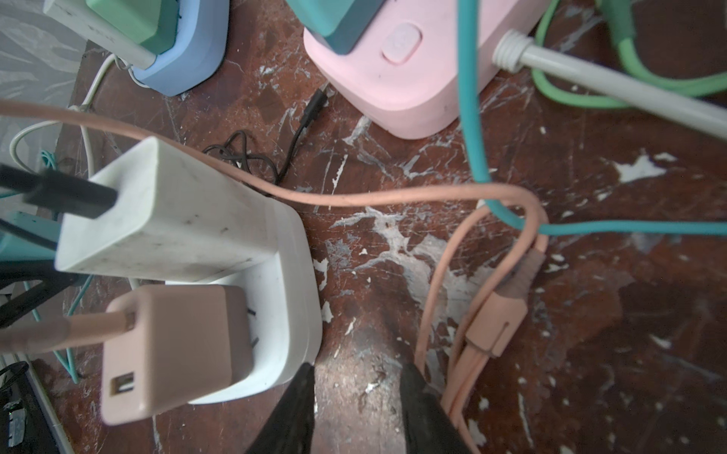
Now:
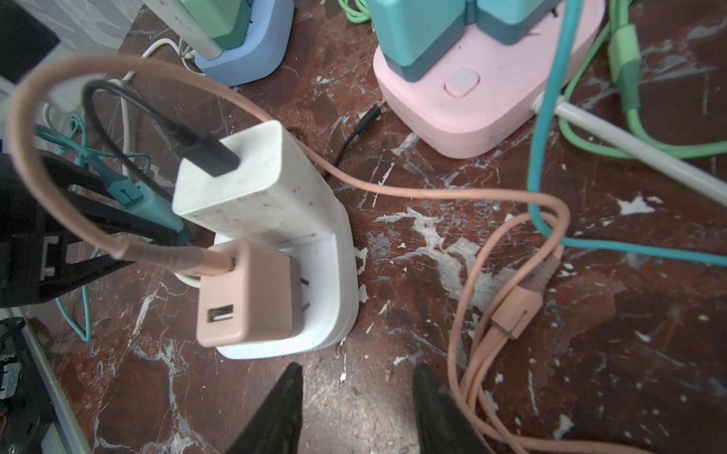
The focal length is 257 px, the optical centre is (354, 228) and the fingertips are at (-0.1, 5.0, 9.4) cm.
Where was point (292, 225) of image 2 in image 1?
[212, 256]
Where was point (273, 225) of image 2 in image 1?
[190, 259]
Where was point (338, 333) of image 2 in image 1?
[294, 367]
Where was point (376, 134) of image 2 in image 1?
[326, 123]
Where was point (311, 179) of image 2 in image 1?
[225, 198]
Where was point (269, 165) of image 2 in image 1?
[144, 197]
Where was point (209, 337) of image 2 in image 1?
[113, 413]
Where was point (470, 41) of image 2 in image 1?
out of view
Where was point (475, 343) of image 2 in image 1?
[451, 364]
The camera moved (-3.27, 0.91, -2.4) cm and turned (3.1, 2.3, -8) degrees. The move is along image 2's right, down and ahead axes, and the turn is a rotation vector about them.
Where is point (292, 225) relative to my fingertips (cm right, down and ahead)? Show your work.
Match in image 1: (212, 256)
Lens distortion: small
Corrected for the turn = (212, 256) rotated by (-3.1, -2.3, 8) degrees = (194, 250)
Shift in x = 194 - 292 = -98 px
Pixels from centre = 194 - 354 = -160 px
Depth = (focal length · move right - pixels from centre · move ahead) / shift = (257 · (-3.27) - (-160) · (-2.4)) / (-98) = (-840.39 - 384) / (-98) = -1224.39 / (-98) = 12.5 cm
Right of the camera = (x - centre x) · depth / focal length = (292 - 354) · 12.5 / 257 = -3.0 cm
Down from the camera = (y - centre y) · depth / focal length = (225 - 228) · 12.5 / 257 = -0.1 cm
Offset = (right, down, depth) - fingertips = (-3.0, -0.1, 12.5) - (-0.1, 5.0, 9.4) = (-2.9, -5.1, 3.1) cm
Between the fingers? no
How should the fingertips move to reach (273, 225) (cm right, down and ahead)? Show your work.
Match in image 1: (190, 259)
Lens distortion: small
Corrected for the turn = (190, 259) rotated by (-3.1, -2.3, 8) degrees = (170, 249)
Shift in x = 170 - 273 = -103 px
Pixels from centre = 170 - 354 = -184 px
Depth = (focal length · move right - pixels from centre · move ahead) / shift = (257 · (-3.27) - (-184) · (-2.4)) / (-103) = (-840.39 - 441.6) / (-103) = -1281.99 / (-103) = 12.4 cm
Right of the camera = (x - centre x) · depth / focal length = (273 - 354) · 12.4 / 257 = -3.9 cm
Down from the camera = (y - centre y) · depth / focal length = (225 - 228) · 12.4 / 257 = -0.1 cm
Offset = (right, down, depth) - fingertips = (-3.9, -0.1, 12.4) - (-0.1, 5.0, 9.4) = (-3.8, -5.1, 3.0) cm
Between the fingers? no
